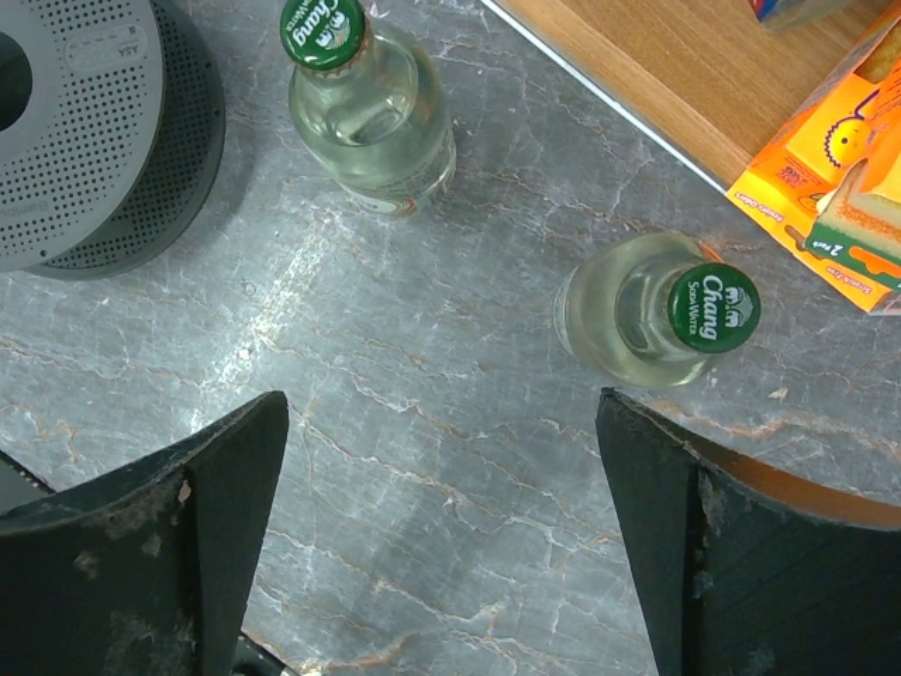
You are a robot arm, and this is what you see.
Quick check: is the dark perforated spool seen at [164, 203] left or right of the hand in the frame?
left

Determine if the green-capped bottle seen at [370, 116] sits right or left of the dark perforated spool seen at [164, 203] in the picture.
right

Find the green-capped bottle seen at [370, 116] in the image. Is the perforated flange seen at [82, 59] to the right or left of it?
left

